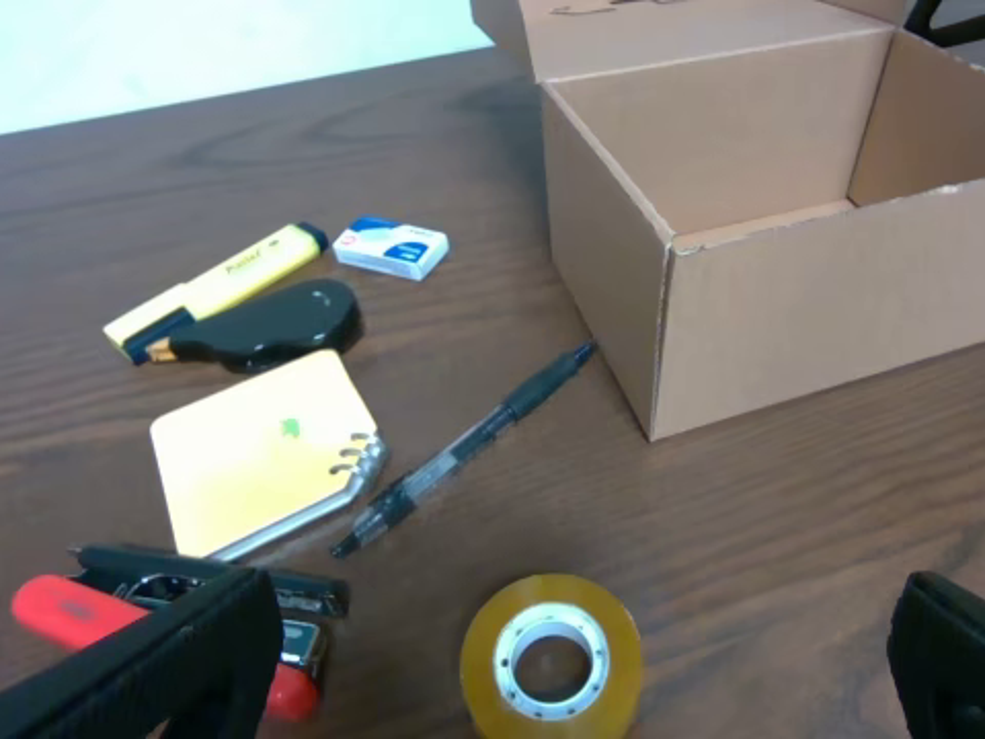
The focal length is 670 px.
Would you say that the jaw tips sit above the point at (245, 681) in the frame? Yes.
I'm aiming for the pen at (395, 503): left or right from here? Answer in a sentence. To center on the pen at (395, 503), the arm must translate left.
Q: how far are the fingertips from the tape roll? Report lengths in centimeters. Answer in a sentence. The distance from the fingertips to the tape roll is 12.6 centimeters.
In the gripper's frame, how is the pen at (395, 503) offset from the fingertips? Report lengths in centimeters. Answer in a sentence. The hand-frame displacement from the fingertips to the pen at (395, 503) is 7.0 centimeters left, 8.5 centimeters down and 13.4 centimeters forward.
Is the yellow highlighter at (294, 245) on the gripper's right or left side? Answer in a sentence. To bring the tool in line with the yellow highlighter, nudge it left.
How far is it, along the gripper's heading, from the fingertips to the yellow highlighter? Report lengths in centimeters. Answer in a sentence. Depth-wise, along the approach, the yellow highlighter lies in front of the fingers by 28.2 centimeters.
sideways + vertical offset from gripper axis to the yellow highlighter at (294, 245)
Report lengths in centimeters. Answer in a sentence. To center the yellow highlighter at (294, 245) on the tool axis, the gripper moves 15.5 centimeters left and 2.5 centimeters down.
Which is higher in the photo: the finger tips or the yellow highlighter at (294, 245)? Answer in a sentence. In the photo, the yellow highlighter at (294, 245) appears higher than the finger tips.
